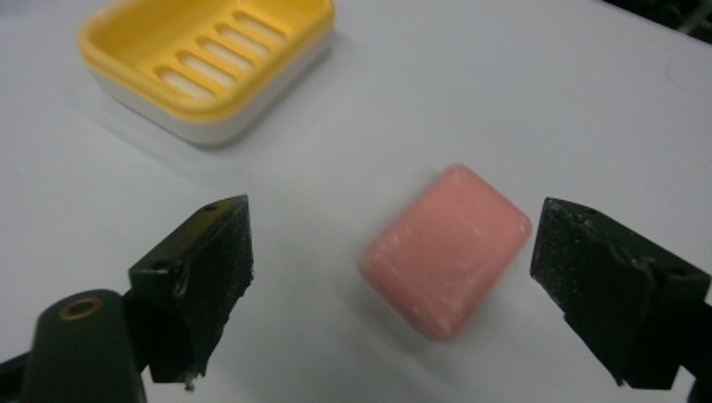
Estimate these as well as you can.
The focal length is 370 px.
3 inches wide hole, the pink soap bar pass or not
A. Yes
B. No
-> A.
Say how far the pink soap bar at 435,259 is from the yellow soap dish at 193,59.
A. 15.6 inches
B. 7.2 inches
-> B.
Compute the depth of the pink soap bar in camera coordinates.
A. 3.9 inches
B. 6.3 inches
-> B.
